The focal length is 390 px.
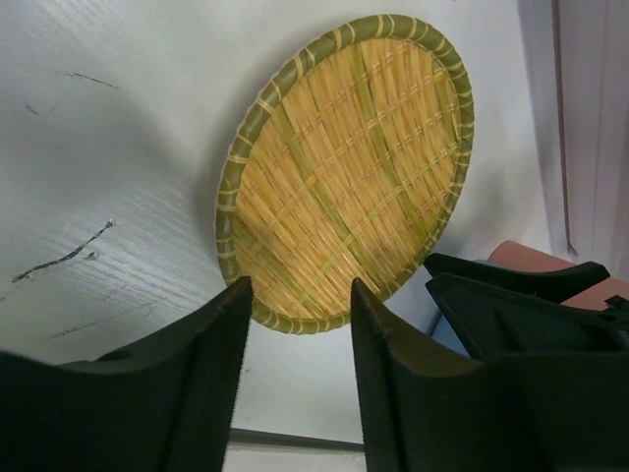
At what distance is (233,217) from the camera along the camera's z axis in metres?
0.17

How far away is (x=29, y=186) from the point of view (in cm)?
13.3

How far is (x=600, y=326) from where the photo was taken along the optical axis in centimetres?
17.6

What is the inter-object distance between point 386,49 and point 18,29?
0.473ft

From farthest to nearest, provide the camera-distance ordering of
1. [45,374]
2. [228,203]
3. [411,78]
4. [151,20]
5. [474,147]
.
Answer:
1. [474,147]
2. [411,78]
3. [228,203]
4. [151,20]
5. [45,374]

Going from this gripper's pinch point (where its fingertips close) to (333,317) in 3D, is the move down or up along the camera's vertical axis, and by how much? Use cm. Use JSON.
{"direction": "down", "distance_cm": 3.3}

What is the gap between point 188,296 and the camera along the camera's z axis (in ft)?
0.64

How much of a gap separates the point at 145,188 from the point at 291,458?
0.28 metres

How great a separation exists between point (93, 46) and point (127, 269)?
0.09 m

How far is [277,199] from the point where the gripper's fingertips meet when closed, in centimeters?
5.2

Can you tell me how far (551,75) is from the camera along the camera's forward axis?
12.12 inches

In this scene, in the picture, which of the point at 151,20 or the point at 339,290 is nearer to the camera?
the point at 151,20

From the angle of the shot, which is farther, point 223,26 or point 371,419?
point 223,26

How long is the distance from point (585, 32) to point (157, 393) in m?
0.33

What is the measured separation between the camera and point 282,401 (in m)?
0.29

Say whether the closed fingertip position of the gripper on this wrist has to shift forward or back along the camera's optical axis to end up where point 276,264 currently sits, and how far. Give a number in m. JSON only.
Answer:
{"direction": "forward", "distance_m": 0.052}

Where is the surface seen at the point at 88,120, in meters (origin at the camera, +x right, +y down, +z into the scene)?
(-0.079, -0.042, 0.135)

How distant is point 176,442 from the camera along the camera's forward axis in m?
0.07

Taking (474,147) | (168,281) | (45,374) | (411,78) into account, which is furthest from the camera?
(474,147)

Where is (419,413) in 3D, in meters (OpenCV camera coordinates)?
(0.014, 0.023, 0.051)

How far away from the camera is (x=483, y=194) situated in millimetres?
331

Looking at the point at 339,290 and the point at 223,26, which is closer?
the point at 223,26

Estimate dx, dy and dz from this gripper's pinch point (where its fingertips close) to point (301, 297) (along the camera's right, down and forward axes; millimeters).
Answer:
(-2, 17, 75)

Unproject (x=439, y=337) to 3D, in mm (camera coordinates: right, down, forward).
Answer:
(125, 98, 383)

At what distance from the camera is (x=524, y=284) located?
27.2cm

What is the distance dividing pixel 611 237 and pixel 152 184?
0.48 m

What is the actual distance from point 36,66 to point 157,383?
4.53 inches
